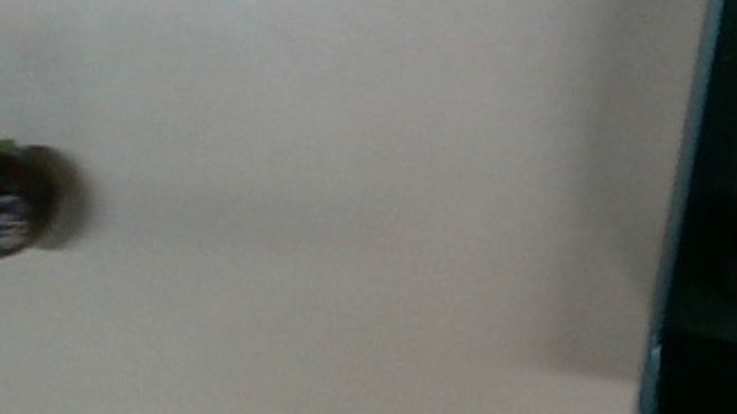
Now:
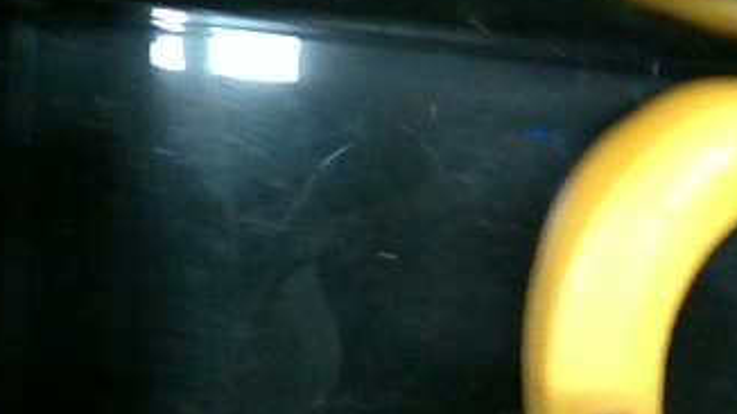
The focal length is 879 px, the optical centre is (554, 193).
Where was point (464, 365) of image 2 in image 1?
out of view
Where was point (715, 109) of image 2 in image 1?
out of view
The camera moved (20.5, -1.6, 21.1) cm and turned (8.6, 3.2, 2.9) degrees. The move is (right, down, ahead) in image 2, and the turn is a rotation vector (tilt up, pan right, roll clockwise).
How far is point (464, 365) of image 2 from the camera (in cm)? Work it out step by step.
Match in image 1: out of view, so can't triangulate
Depth ≈ 25.4 cm
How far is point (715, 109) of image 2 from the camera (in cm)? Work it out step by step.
Match in image 1: out of view, so can't triangulate
Depth ≈ 21.4 cm
